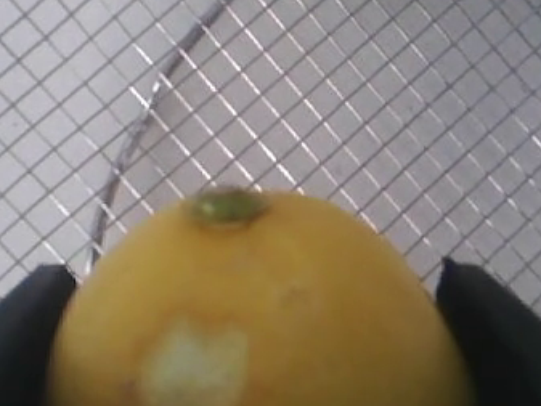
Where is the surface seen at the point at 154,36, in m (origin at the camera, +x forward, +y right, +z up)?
(0.166, -0.025, 0.036)

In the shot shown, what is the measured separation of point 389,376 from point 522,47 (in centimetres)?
10.5

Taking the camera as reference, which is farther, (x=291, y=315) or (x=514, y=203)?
(x=514, y=203)

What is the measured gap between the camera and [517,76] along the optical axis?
0.17m

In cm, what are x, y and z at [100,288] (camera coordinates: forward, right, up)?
(10.1, -2.1, -1.1)

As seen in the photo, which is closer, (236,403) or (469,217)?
(236,403)

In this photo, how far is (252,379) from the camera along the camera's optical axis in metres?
0.09

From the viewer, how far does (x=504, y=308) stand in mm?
102

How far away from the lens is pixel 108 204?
0.17 m

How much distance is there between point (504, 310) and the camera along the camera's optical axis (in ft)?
0.33

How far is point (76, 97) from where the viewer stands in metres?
0.16

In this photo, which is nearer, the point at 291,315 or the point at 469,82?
the point at 291,315

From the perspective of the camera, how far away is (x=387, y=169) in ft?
0.56

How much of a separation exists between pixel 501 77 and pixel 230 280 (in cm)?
10.2

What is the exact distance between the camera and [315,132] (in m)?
0.17

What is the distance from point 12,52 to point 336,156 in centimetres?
7.2

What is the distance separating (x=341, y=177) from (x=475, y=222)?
3.1cm

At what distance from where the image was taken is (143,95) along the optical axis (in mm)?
166

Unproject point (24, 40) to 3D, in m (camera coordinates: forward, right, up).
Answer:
(0.164, -0.052, 0.034)

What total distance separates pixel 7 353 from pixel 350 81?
100 mm
